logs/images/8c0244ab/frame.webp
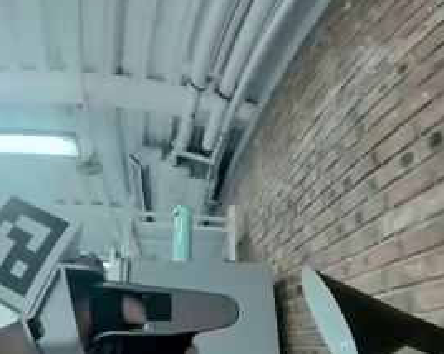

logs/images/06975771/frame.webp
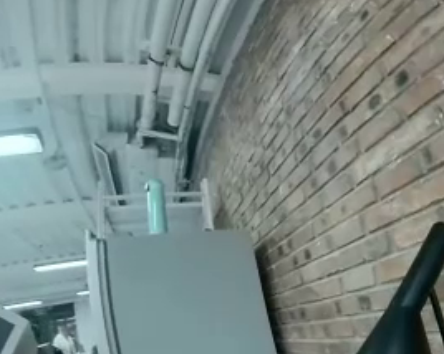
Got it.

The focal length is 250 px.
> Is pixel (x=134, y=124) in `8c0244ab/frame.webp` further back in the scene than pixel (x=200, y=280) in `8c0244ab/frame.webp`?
Yes.
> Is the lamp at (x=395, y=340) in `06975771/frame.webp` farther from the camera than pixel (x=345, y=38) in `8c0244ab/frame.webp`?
No.
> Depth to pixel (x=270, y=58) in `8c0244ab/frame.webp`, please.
1.59 m.
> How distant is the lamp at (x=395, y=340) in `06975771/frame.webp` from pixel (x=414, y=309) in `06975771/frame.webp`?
0.05 m.
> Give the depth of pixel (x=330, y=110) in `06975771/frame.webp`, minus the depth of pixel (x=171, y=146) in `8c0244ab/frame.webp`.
-1.81 m.
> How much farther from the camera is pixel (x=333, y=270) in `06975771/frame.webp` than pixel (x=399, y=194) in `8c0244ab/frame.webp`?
0.11 m.
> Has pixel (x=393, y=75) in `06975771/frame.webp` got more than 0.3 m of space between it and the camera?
Yes.
